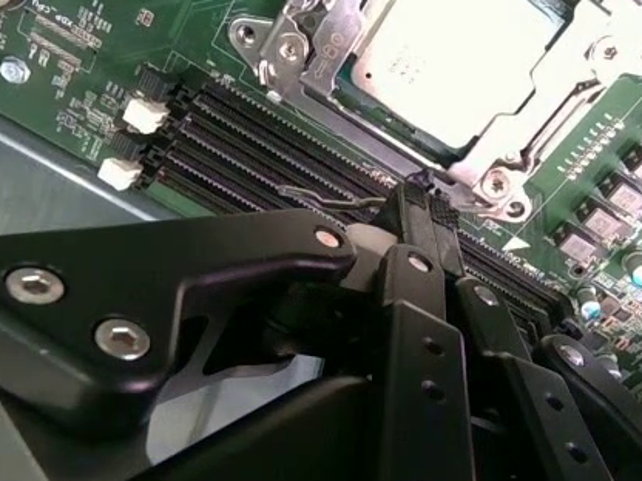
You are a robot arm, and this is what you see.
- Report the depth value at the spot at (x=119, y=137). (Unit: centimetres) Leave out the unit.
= 17.2
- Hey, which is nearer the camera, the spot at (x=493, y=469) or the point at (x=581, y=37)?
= spot at (x=493, y=469)
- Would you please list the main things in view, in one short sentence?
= In view are a green circuit board, a processor in a metal socket frame, black memory slots with white clips, and a black gripper with metal screws.
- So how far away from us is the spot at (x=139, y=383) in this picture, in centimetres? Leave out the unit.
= 6.9
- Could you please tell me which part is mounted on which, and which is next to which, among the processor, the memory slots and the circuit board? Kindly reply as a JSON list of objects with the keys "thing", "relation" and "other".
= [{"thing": "processor", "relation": "on", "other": "circuit board"}, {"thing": "memory slots", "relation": "on", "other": "circuit board"}, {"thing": "memory slots", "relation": "next to", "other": "processor"}]
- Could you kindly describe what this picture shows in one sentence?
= A black robotic gripper is positioned over a green computer motherboard, near a row of black memory slots and a processor held in a metal frame.
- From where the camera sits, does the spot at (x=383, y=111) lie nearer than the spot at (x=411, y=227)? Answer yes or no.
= No.
